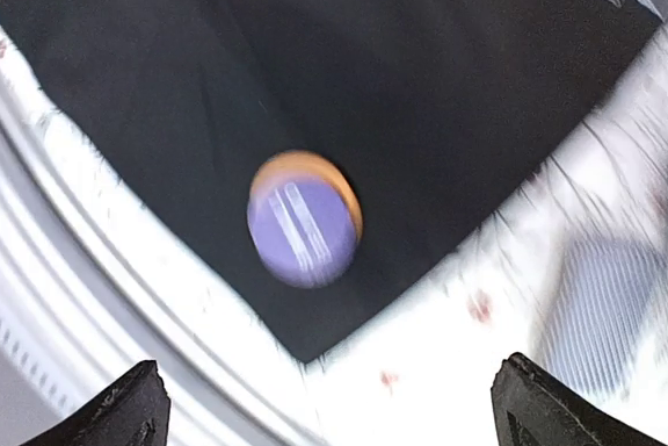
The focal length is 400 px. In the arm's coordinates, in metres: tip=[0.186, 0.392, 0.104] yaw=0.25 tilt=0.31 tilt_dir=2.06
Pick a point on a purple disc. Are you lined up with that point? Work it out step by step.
Purple disc: at (302, 225)
Going straight down, the gripper lands at: (343, 265)
Error right in the picture: about -0.019 m
Error up in the picture: about 0.020 m
Picture right, in the arm's axes = (cos(yaw), sin(yaw)) = (cos(0.25), sin(0.25)) = (0.969, 0.247)
Picture up, in the arm's axes = (-sin(yaw), cos(yaw)) = (-0.247, 0.969)
Move = error right * picture right + error up * picture up = -0.019 * (0.969, 0.247) + 0.020 * (-0.247, 0.969) = (-0.023, 0.015) m
Goal = tip + move = (0.186, 0.392) + (-0.023, 0.015) = (0.163, 0.407) m
Length of the move = sqrt((-0.023)^2 + 0.015^2) = 0.027 m
Lined up (within 0.02 m)? 0.027 >= 0.02, so no
